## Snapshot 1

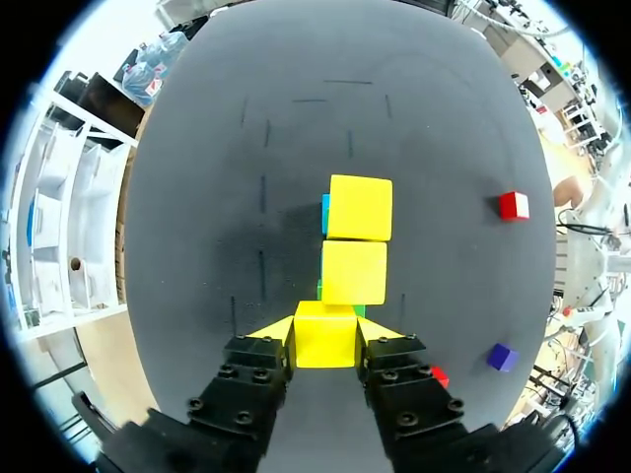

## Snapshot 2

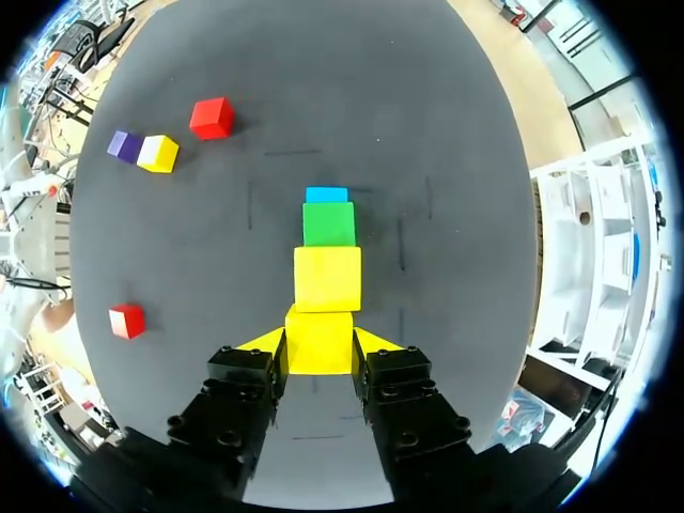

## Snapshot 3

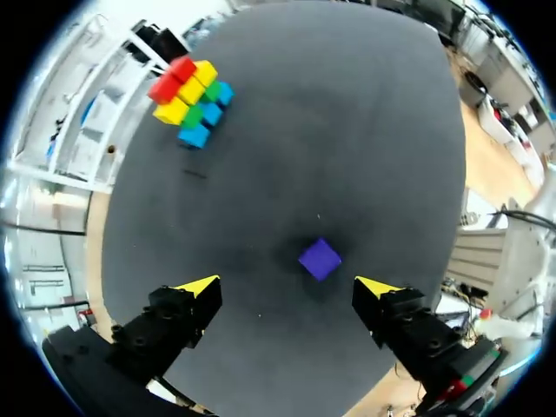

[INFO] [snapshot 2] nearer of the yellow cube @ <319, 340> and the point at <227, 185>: The yellow cube @ <319, 340>
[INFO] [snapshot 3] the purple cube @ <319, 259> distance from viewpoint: 16cm
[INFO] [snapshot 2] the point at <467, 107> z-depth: 19cm
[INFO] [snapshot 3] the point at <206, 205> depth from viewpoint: 23cm
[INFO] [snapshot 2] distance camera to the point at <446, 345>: 20cm
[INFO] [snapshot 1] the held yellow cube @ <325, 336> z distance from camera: 10cm
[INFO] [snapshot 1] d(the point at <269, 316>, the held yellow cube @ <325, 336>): 10cm
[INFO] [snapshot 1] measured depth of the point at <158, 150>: 19cm
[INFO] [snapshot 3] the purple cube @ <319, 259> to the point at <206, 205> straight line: 16cm
